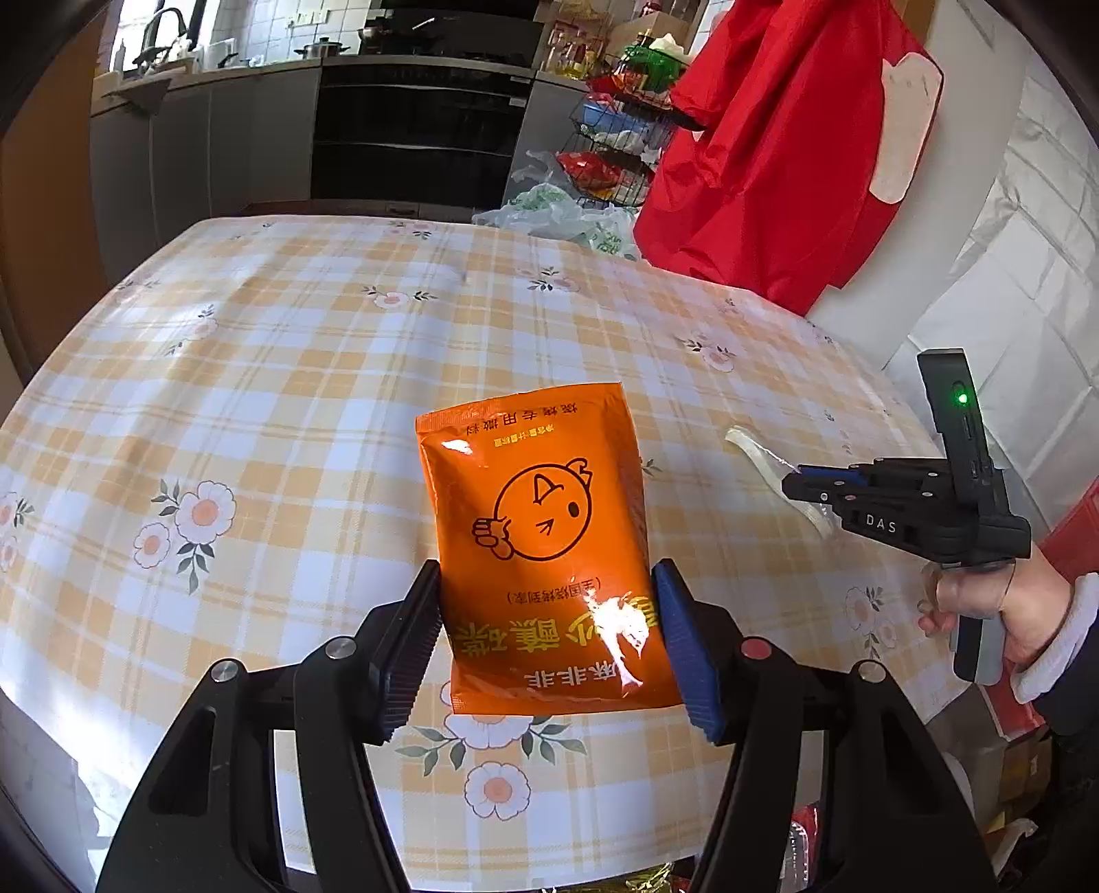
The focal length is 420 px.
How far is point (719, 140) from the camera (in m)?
0.398
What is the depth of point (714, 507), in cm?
25.8
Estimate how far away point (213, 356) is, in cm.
22.8
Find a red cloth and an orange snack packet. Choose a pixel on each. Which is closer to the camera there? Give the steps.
Red cloth: at (764, 206), depth ≈ 43.9 cm
Orange snack packet: at (536, 488), depth ≈ 12.6 cm
Depths: 12.6 < 43.9
Closer: orange snack packet
